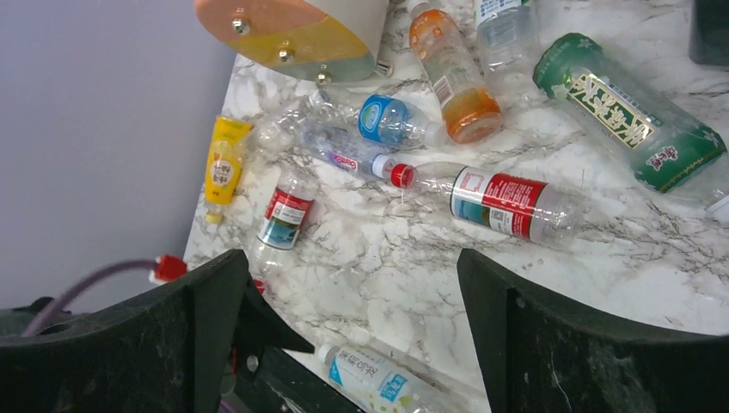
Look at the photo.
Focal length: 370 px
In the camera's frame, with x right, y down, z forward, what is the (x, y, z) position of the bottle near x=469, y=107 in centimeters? [11.5, -11.5, 41.8]
